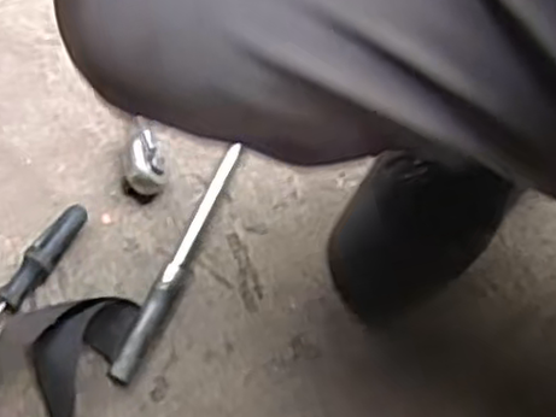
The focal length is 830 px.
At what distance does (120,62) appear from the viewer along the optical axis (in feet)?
0.999

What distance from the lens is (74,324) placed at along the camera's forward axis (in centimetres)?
63.1

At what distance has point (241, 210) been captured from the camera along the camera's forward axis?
2.382 feet

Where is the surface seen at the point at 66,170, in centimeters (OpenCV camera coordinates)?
(-19.2, -3.4, 73.3)

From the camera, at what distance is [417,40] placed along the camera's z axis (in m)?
0.319

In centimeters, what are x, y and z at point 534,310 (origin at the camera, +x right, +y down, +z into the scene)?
(19.7, 7.9, 71.0)

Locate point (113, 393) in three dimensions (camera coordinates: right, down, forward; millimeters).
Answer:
(-130, 144, 646)

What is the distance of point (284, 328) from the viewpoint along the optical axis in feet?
2.243

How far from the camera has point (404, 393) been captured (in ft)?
2.202

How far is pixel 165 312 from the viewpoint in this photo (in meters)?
0.681

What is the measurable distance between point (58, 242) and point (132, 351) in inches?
4.30

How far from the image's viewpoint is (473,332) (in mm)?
700

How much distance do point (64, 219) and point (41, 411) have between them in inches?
6.14

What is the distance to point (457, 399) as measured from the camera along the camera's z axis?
2.206ft

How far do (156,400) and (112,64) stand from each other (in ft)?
1.305
